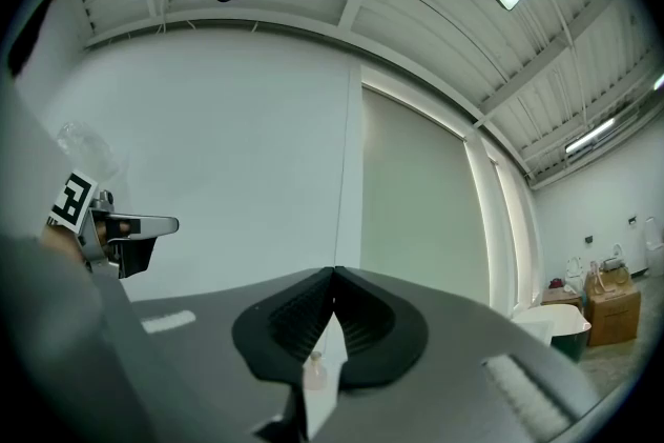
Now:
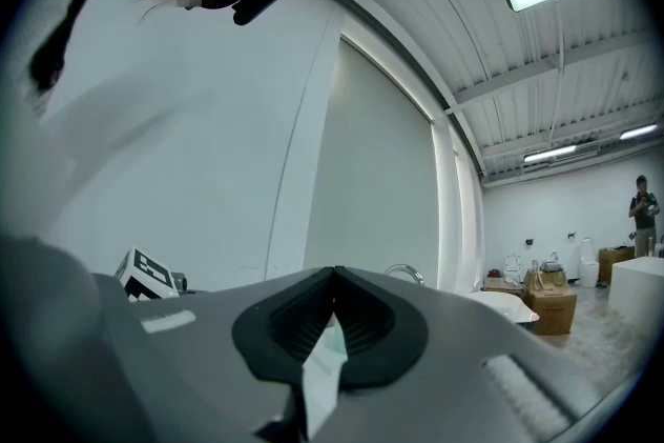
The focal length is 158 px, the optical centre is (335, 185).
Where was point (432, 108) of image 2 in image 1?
[460, 127]
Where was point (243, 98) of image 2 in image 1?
[302, 176]
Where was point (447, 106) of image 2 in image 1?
[475, 120]
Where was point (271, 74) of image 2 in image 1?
[318, 150]
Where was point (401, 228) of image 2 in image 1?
[445, 254]
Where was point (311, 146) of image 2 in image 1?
[357, 203]
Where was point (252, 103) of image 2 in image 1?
[310, 178]
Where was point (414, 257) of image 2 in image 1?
[461, 279]
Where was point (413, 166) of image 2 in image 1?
[450, 190]
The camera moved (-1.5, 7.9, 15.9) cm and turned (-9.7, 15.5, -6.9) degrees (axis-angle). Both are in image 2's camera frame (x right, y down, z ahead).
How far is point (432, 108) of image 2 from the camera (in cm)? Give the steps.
Same point in image 1: (460, 127)
Lens distortion: too large to triangulate
Estimated depth ≈ 160.7 cm
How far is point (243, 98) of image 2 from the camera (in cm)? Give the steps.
Same point in image 1: (302, 176)
Lens distortion: too large to triangulate
Estimated depth ≈ 35.6 cm
